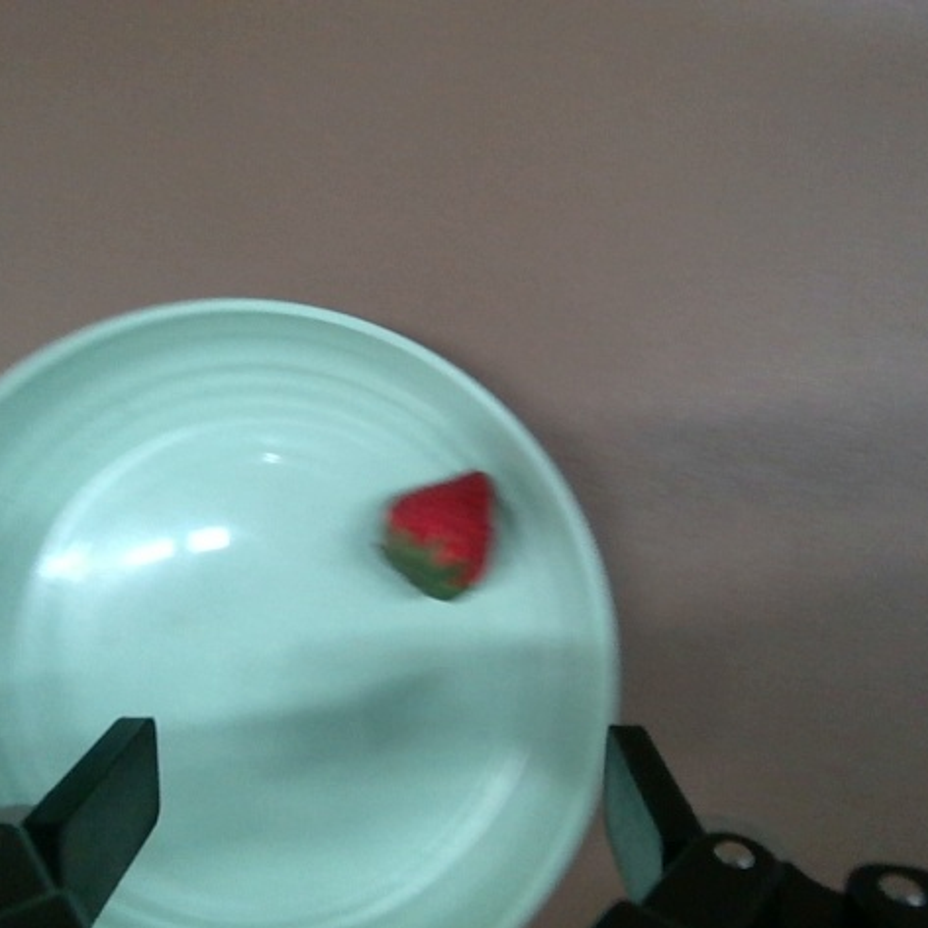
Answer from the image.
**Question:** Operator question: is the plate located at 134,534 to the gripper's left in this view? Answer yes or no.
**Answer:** yes

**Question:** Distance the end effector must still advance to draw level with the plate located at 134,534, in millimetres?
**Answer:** 58 millimetres

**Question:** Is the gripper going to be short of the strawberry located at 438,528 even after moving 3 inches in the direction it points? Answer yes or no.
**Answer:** no

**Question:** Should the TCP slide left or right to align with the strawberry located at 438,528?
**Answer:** right

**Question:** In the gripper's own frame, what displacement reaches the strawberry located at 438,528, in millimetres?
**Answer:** 12 millimetres right; 46 millimetres up; 37 millimetres forward

